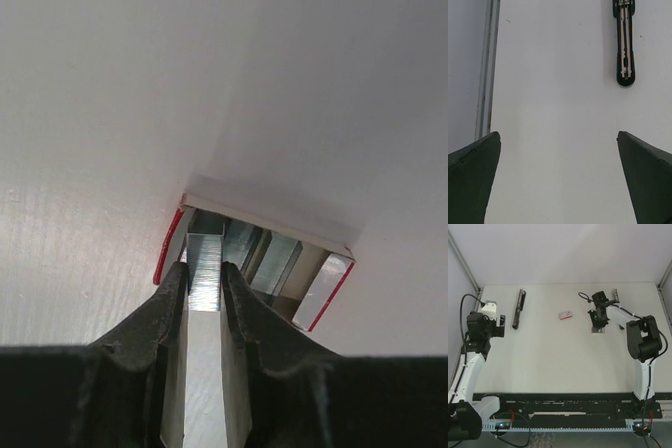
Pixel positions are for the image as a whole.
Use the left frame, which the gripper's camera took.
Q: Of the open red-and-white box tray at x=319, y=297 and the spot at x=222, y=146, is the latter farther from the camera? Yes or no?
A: no
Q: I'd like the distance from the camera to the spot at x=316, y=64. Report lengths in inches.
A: It's about 5.0 inches away.
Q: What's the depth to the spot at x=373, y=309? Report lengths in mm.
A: The camera is 171 millimeters from the spot at x=373, y=309.
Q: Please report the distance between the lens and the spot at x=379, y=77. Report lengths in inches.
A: Roughly 5.0 inches.
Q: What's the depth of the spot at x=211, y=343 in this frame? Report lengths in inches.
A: Approximately 7.2 inches.
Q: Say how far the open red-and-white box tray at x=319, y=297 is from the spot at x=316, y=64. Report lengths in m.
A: The distance is about 0.090 meters.
